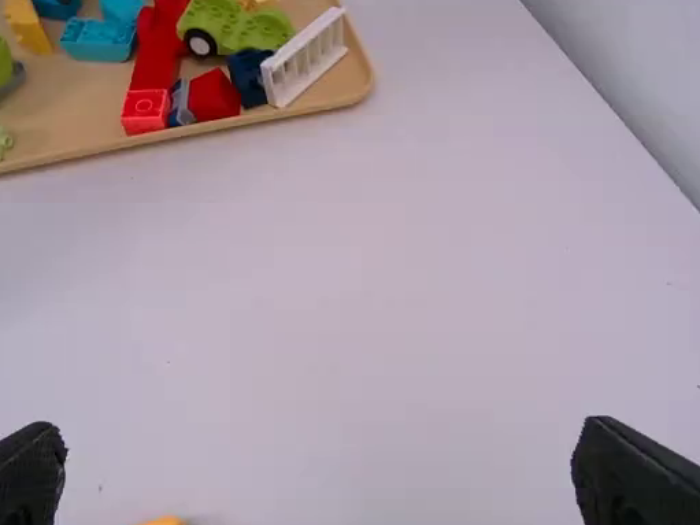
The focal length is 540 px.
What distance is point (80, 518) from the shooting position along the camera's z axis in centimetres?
27.9

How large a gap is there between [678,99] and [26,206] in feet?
1.656

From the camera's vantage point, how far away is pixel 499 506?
0.965 ft

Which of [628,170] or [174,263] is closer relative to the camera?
[174,263]

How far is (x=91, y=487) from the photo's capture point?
0.943ft

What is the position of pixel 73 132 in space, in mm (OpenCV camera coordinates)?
(-224, -105, 418)

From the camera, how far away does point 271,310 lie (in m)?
0.348

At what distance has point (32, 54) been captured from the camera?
465mm

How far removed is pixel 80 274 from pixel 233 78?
19.4 centimetres

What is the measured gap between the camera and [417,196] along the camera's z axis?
40.2 cm

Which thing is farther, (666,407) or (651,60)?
(651,60)

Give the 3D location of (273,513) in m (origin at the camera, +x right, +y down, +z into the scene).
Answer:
(-0.041, 0.134, 0.286)

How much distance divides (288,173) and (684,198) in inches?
11.80

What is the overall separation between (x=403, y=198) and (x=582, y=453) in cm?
31.5

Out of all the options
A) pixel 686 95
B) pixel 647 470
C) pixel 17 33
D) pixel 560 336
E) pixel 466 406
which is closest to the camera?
pixel 647 470

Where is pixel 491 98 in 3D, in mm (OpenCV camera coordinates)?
(120, -140, 462)

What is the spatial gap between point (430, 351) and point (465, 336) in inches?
0.98

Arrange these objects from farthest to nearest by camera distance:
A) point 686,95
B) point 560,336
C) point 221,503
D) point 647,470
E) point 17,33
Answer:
point 17,33 > point 686,95 > point 560,336 > point 221,503 > point 647,470

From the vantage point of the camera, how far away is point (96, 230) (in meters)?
0.374

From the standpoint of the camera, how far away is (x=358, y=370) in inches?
13.00

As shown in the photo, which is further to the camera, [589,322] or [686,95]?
[686,95]

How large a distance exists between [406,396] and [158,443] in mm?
146

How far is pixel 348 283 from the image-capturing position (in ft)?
1.186
